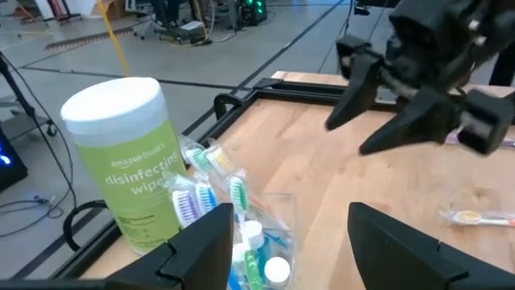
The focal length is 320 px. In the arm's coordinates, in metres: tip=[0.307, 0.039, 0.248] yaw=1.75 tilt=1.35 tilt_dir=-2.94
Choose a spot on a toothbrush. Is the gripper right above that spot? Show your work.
Toothbrush: at (185, 209)
Where the gripper would land: below the picture
Gap right in the picture ≈ -0.080 m
Gap up in the picture ≈ 0.113 m
Picture right, in the arm's axes = (cos(yaw), sin(yaw)) = (cos(1.75), sin(1.75)) = (-0.178, 0.984)
Picture up, in the arm's axes = (-sin(yaw), cos(yaw)) = (-0.984, -0.178)
Move = gap right · picture right + gap up · picture up = -0.080 · (-0.178, 0.984) + 0.113 · (-0.984, -0.178) = (-0.097, -0.099) m
New position = tip + move = (0.307, 0.039) + (-0.097, -0.099) = (0.210, -0.060) m
Length of the move = √((-0.097)² + (-0.099)²) = 0.139 m
Lined up (within 0.02 m)? 0.139 ≥ 0.02, so no
